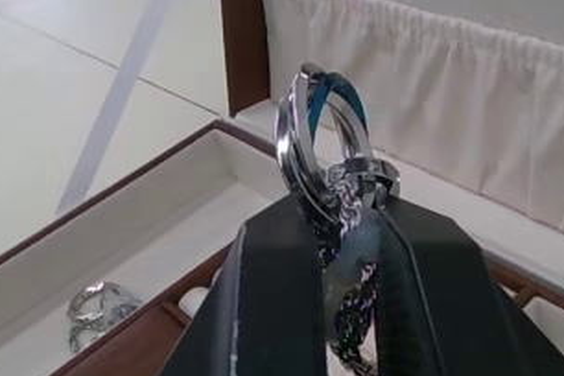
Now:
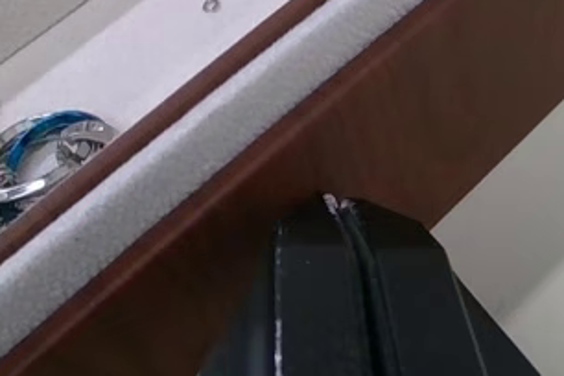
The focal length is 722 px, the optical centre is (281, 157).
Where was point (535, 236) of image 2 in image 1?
out of view
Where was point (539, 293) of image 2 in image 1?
out of view
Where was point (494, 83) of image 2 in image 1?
out of view
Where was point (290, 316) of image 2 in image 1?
on the gripper
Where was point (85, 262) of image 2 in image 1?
out of view
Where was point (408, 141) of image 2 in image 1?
out of view
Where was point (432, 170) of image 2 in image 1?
out of view
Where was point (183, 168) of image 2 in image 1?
out of view
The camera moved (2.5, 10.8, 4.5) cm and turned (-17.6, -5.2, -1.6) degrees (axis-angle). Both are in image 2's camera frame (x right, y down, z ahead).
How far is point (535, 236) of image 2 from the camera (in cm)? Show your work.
Same point in image 1: out of view, so can't triangulate
Depth ≈ 12.4 cm
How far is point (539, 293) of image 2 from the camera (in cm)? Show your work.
Same point in image 1: out of view, so can't triangulate
Depth ≈ 11.8 cm
